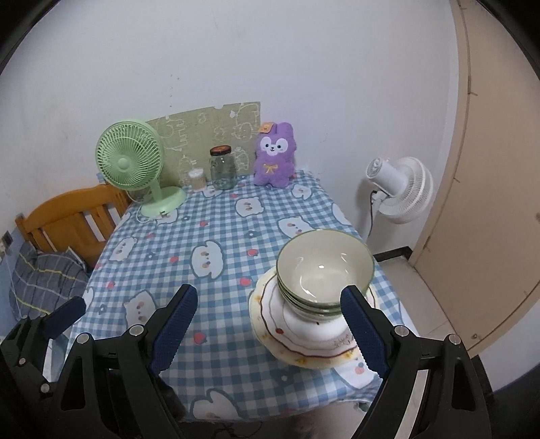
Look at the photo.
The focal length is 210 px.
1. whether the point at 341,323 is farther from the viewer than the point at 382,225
no
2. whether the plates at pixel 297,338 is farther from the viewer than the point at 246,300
no
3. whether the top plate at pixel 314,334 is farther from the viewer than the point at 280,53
no
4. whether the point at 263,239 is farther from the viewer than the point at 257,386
yes
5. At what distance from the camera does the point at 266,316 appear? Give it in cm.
Its depth is about 28.1 cm.
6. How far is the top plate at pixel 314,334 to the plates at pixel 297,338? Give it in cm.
Estimated: 3.0 cm.
